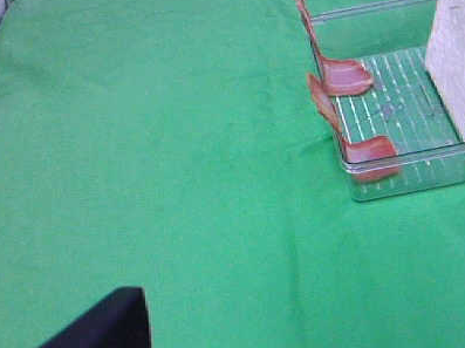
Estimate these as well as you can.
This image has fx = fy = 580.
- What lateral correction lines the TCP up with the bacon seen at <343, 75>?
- About 1.4 in to the right, I think.
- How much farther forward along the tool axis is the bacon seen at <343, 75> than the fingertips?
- Around 17.0 in to go.
